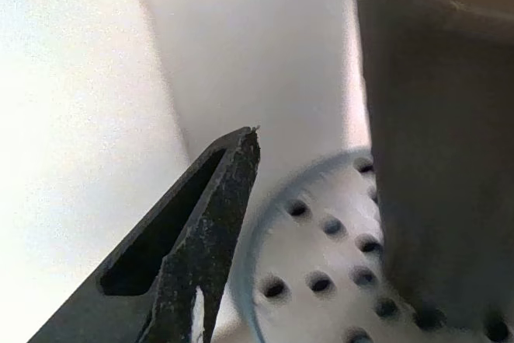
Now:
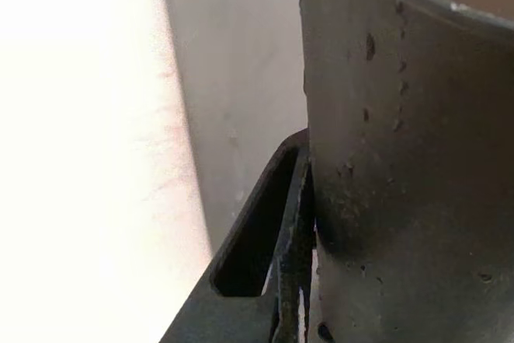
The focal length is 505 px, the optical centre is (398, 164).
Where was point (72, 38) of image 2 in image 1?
[76, 55]
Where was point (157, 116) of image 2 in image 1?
[150, 112]
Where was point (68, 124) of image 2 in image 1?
[78, 126]
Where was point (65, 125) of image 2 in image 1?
[76, 127]
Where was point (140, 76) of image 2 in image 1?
[134, 80]
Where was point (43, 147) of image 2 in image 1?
[59, 147]
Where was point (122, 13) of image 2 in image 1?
[114, 30]
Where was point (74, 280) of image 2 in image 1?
[92, 261]
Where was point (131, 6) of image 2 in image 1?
[121, 24]
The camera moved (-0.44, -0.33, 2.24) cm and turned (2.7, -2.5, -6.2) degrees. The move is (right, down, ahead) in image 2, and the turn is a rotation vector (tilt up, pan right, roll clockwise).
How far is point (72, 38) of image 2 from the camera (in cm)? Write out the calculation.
Match in image 1: (76, 55)
Lens distortion: small
Corrected for the turn = (76, 55) rotated by (-2.7, 2.5, 6.2) degrees = (121, 50)
Disparity in x = 121 − 72 = 49 px
Pixels from centre = 121 − 398 = -277 px
Depth = (focal length × move right − pixels from centre × move ahead) / disparity = (505 × (-0.44) − (-277) × 2.24) / 49 = (-222.2 − (-620.48)) / 49 = 398.28 / 49 = 8.1 cm
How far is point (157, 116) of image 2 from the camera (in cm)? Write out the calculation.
Match in image 1: (150, 112)
Lens distortion: small
Corrected for the turn = (150, 112) rotated by (-2.7, 2.5, 6.2) degrees = (183, 112)
Disparity in x = 183 − 157 = 26 px
Pixels from centre = 183 − 398 = -215 px
Depth = (focal length × move right − pixels from centre × move ahead) / disparity = (505 × (-0.44) − (-215) × 2.24) / 26 = (-222.2 − (-481.6)) / 26 = 259.4 / 26 = 10.0 cm
